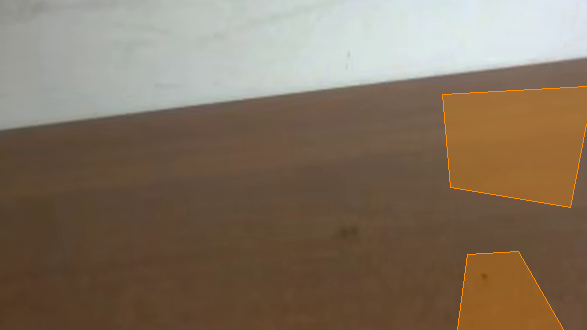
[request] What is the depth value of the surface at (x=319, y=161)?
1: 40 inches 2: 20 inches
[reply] 2
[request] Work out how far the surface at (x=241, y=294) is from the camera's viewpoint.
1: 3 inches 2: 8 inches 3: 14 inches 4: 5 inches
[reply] 3
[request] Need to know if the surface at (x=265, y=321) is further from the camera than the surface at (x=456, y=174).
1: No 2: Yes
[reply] 1
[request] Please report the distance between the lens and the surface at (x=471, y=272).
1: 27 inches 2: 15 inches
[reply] 2
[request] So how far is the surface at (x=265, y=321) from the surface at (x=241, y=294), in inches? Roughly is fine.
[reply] 1 inch.
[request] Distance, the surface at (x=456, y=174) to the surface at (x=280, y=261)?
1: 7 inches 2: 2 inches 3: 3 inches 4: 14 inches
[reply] 1
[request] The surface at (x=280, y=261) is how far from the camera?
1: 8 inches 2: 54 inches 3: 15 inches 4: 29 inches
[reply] 3
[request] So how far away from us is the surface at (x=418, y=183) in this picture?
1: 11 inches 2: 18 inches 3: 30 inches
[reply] 2
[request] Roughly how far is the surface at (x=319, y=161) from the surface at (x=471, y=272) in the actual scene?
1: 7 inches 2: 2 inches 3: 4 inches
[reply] 1
